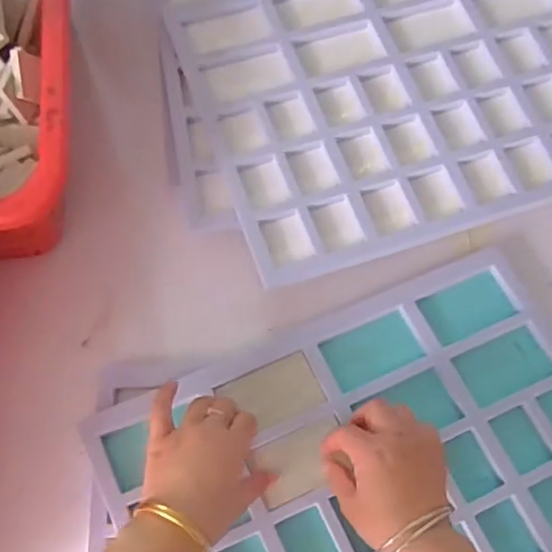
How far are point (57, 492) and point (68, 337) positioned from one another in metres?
0.144

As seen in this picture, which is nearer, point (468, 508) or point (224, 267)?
point (468, 508)

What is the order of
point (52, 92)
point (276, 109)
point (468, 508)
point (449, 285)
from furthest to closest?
point (276, 109) → point (449, 285) → point (52, 92) → point (468, 508)

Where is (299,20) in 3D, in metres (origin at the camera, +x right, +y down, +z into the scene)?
(0.026, -0.268, 0.689)

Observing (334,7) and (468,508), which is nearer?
(468,508)

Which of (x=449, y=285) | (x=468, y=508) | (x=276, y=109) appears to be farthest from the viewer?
(x=276, y=109)

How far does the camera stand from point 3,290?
57.9 centimetres

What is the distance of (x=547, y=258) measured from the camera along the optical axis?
0.595 meters

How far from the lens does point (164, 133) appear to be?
0.646 m

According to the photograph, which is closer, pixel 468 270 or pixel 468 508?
pixel 468 508

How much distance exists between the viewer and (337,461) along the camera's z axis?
0.465 m

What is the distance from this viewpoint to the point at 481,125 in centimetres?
62.2

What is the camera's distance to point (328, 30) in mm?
680

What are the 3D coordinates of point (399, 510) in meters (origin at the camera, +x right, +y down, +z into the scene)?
(0.088, 0.166, 0.397)

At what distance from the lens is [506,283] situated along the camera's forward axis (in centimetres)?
57.4

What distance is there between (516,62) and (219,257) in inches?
14.64

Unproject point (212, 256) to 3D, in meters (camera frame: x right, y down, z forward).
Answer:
(-0.060, -0.016, 0.578)

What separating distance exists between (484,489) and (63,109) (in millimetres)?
468

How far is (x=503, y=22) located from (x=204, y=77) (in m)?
0.324

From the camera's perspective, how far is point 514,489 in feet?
1.555

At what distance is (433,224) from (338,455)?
0.243 meters

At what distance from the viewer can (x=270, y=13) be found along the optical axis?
2.265 ft

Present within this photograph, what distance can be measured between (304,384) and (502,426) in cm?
17.8
